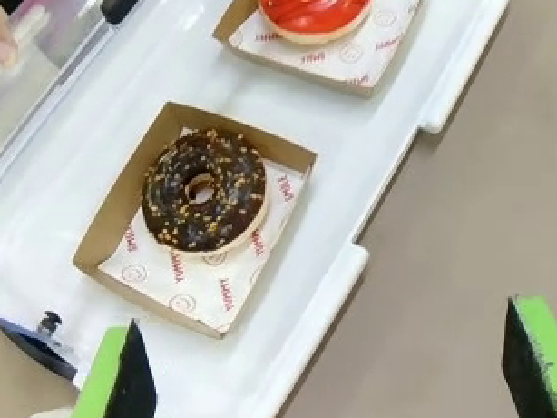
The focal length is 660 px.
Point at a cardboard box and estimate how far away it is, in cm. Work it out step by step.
Position in the image: (202, 295)
Endpoints: (147, 309), (239, 124)
Span in pixels = √((239 - 147)² + (309 - 124)²) = 207 px
True span ≈ 14.9 cm
Distance = focal length × true span / span in pixels = 660 × 14.9 / 207 = 47.5 cm
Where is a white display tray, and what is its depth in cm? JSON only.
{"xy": [8, 249], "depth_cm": 48.6}
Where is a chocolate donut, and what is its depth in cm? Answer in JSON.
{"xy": [205, 188], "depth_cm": 46.0}
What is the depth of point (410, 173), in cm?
46.7
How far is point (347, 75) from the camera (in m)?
0.50
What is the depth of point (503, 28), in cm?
51.7
